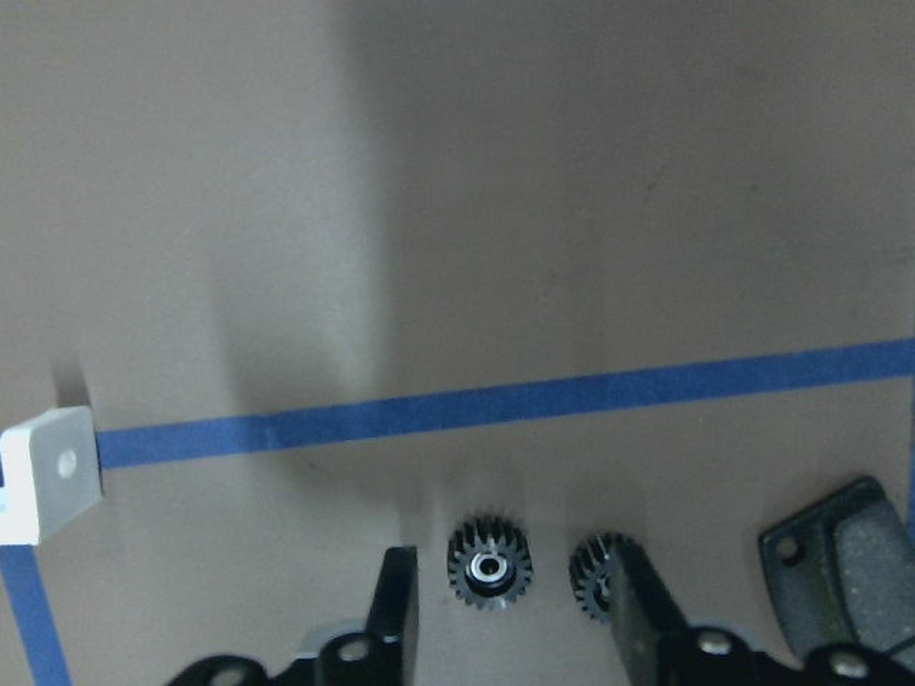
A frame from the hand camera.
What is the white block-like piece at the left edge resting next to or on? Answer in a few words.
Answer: A blue line
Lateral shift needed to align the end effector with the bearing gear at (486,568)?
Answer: Left by 0.6 cm.
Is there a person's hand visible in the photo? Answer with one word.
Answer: No
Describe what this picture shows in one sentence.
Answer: A dark two-fingered gripper is held over a plain surface marked with blue lines, with two small dark gears near its fingers, a white block-like piece at the left and a dark part at the lower right.
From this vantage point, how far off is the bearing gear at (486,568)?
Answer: Around 17.2 cm.
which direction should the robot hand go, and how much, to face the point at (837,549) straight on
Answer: Right by 8.4 cm, up by 0.4 cm.
